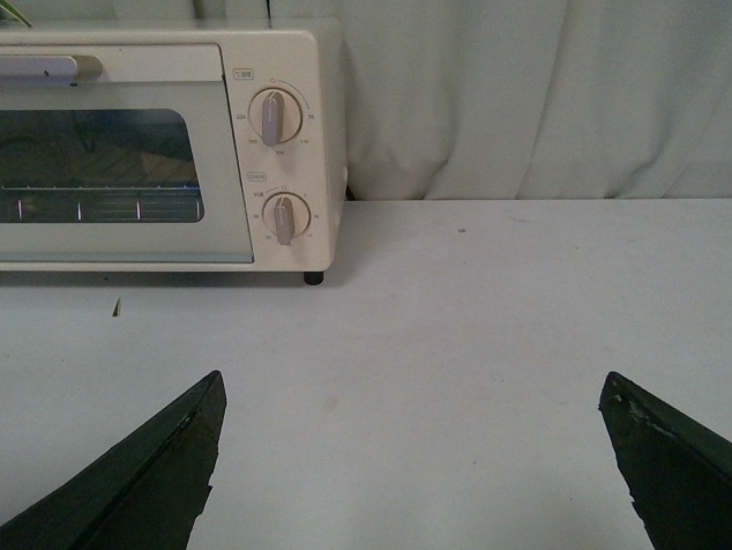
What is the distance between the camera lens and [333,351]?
334 mm

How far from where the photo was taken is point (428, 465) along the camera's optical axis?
0.835 feet

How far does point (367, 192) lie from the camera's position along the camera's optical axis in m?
0.561

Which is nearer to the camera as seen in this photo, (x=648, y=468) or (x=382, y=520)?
(x=648, y=468)

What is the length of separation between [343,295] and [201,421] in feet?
1.022

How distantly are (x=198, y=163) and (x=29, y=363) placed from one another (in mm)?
186

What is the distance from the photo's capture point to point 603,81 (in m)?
0.492

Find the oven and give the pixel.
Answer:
[170,148]

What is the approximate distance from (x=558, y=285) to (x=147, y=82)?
1.187 feet

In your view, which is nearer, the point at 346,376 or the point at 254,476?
the point at 254,476

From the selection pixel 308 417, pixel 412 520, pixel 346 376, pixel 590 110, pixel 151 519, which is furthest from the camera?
pixel 590 110

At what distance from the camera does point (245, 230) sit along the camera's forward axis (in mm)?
360

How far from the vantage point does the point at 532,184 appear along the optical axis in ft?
1.833

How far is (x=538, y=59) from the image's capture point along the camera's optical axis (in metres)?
0.474

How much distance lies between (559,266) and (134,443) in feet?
1.401

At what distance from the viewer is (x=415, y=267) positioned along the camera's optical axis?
43.5 cm

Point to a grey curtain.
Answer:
(528, 95)

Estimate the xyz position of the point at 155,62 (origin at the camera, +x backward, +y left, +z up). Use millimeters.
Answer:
(-295, 136, 137)

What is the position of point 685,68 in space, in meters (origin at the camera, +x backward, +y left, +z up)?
(-0.484, -0.338, 0.219)
